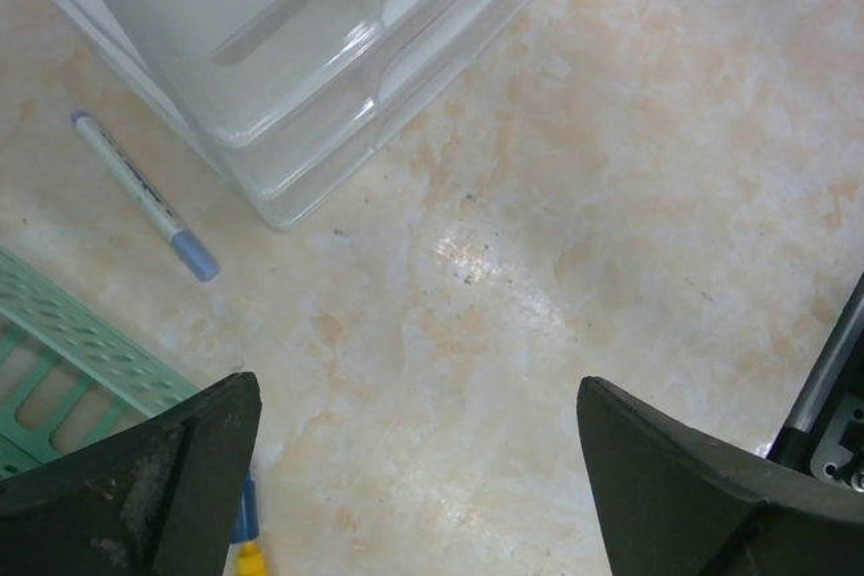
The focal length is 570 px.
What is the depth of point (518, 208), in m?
0.356
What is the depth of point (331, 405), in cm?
33.7
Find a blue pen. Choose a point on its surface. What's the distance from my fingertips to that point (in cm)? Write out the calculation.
Where the fingertips would meet: at (413, 392), depth: about 14.9 cm
Blue pen: at (187, 245), depth: about 32.9 cm
Ahead = object depth - fingertip depth = 32.9 - 14.9 = 18.0 cm
Right of the fingertips: about -13.0 cm
Down from the fingertips: about -6.1 cm
Straight-line distance = sqrt(ahead^2 + right^2 + down^2) = sqrt(18.0^2 + (-13.0)^2 + (-6.1)^2) = 23.0 cm
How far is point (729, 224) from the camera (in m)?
0.369
